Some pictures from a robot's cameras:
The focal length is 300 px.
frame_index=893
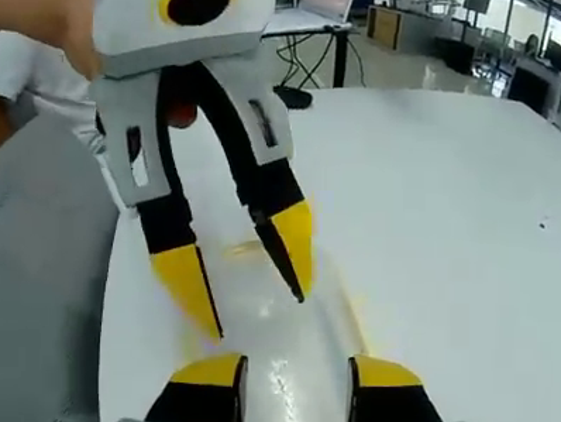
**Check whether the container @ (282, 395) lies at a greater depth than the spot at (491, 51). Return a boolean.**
False

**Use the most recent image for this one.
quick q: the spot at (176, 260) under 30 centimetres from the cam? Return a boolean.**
True

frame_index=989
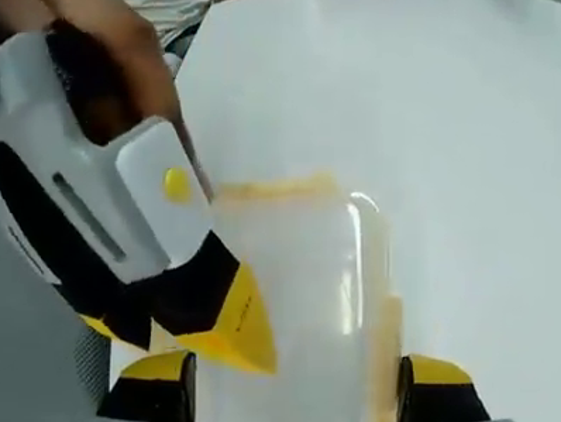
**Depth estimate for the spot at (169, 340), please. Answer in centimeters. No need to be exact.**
~20 centimetres

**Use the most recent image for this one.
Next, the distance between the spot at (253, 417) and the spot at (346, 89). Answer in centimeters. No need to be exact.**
~29 centimetres

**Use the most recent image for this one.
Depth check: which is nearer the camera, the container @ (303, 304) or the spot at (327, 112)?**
The container @ (303, 304)

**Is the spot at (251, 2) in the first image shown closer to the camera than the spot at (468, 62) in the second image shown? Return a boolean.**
True

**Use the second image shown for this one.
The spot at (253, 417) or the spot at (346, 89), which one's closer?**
The spot at (253, 417)

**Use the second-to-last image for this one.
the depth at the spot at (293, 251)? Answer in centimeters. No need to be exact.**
~14 centimetres

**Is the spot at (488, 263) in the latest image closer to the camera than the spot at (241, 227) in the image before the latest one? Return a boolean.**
True

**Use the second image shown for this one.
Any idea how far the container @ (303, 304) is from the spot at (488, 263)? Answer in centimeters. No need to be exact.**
~14 centimetres

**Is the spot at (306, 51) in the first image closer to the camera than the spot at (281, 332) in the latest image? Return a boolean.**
False

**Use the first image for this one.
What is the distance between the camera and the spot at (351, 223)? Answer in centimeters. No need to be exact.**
~34 centimetres

